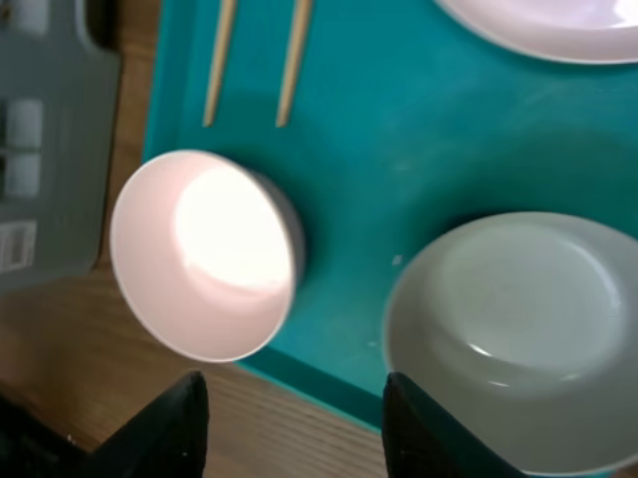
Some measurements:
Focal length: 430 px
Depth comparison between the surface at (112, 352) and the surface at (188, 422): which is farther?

surface at (112, 352)

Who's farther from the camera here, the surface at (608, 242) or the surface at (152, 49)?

surface at (152, 49)

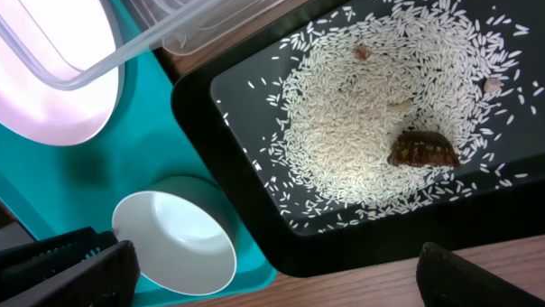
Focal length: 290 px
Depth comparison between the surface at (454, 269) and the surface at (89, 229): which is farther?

surface at (89, 229)

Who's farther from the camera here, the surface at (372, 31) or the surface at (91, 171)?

surface at (91, 171)

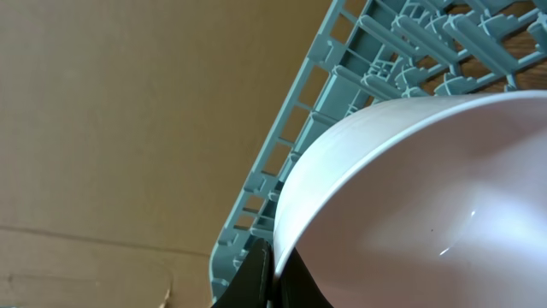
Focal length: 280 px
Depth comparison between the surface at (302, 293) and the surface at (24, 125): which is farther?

surface at (24, 125)

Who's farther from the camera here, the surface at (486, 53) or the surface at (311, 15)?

surface at (311, 15)

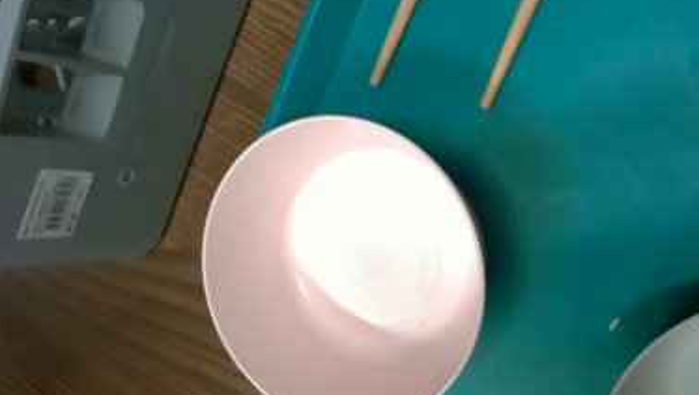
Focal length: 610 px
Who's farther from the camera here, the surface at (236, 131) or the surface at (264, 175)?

surface at (236, 131)

